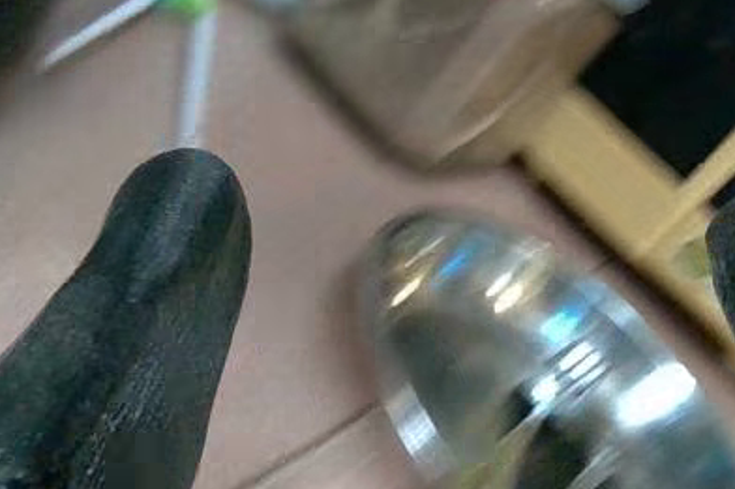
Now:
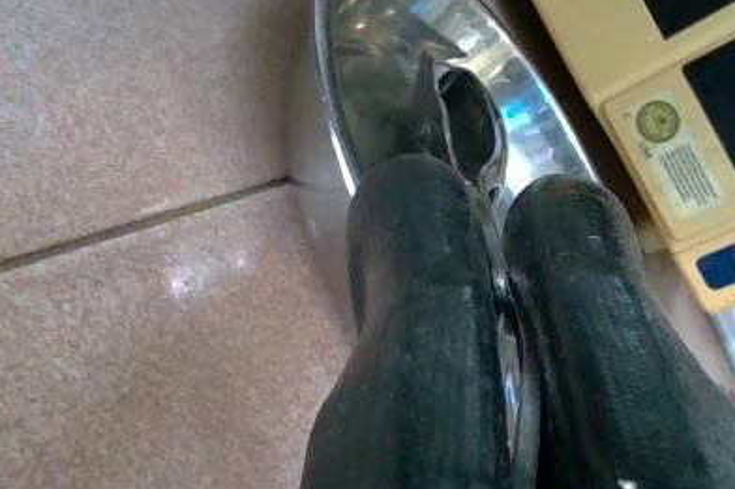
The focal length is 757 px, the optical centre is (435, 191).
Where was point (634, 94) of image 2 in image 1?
[671, 240]
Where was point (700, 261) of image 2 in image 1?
out of view
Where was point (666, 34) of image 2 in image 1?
[683, 177]
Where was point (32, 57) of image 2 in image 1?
hidden
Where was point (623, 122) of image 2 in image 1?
[670, 263]
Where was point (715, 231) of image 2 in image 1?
out of view
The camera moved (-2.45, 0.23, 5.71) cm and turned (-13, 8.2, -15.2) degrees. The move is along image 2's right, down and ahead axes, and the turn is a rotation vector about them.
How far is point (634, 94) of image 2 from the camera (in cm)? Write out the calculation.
In image 1: (671, 240)
Lens distortion: small
Without the rotation = (671, 240) rotated by (13, -8.2, 15.2) degrees = (560, 115)
Parallax in x = 560 − 634 = -74 px
Pixels from centre = 560 − 435 = 125 px
Depth = (focal length × move right − pixels from centre × move ahead) ÷ parallax = (757 × (-2.45) − 125 × 5.71) ÷ (-74) = (-1854.65 − 713.75) ÷ (-74) = -2568.4 ÷ (-74) = 34.7 cm
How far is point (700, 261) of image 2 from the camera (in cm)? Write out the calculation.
In image 1: out of view, so can't triangulate
Estimated depth ≈ 36.3 cm
